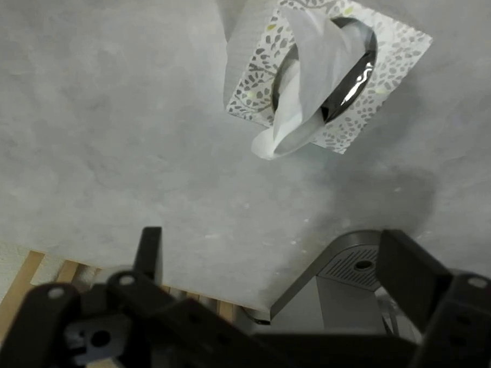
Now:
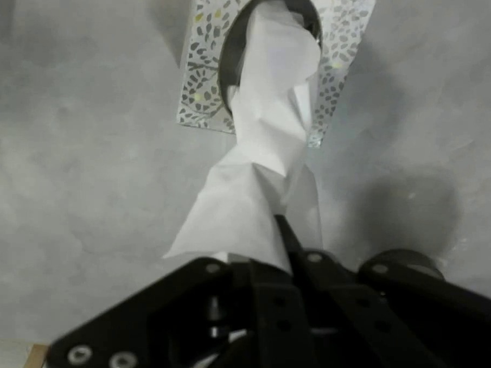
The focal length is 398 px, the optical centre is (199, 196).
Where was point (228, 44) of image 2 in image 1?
[289, 55]
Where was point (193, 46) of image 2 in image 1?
[258, 51]
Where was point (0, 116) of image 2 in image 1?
[39, 46]
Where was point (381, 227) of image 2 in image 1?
[364, 209]
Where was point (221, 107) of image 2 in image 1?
[269, 106]
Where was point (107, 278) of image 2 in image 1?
[111, 208]
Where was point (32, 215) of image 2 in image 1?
[53, 142]
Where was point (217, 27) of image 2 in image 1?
[285, 40]
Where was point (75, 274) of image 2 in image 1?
[82, 200]
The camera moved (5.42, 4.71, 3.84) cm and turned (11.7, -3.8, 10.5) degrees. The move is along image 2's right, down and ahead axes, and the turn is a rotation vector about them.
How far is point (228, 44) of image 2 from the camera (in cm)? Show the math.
Same point in image 1: (289, 55)
Lens distortion: small
Without the rotation = (289, 55) rotated by (-11.7, 3.8, -10.5) degrees = (292, 124)
Shift in y = 124 − 44 = 80 px
Pixels from centre = 124 − 196 = -72 px
Depth = (focal length × move down − pixels from centre × move ahead) / shift = (398 × 4.71 − (-72) × 3.84) / 80 = (1874.58 − (-276.48)) / 80 = 2151.06 / 80 = 26.9 cm
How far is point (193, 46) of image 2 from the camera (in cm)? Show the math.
Same point in image 1: (258, 51)
Lens distortion: small
Without the rotation = (258, 51) rotated by (-11.7, 3.8, -10.5) degrees = (262, 126)
Shift in y = 126 − 46 = 80 px
Pixels from centre = 126 − 196 = -70 px
Depth = (focal length × move down − pixels from centre × move ahead) / shift = (398 × 4.71 − (-70) × 3.84) / 80 = (1874.58 − (-268.8)) / 80 = 2143.38 / 80 = 26.8 cm
